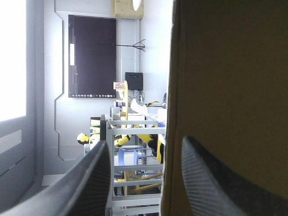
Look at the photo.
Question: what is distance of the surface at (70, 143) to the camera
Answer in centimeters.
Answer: 506.6 cm

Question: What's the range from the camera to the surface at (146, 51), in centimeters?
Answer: 526.1 cm

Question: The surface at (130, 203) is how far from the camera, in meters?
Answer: 2.133 m

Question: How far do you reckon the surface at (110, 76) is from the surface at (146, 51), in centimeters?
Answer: 102.6 cm

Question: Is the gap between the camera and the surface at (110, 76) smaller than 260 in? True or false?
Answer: true

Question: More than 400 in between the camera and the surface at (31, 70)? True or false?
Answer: false

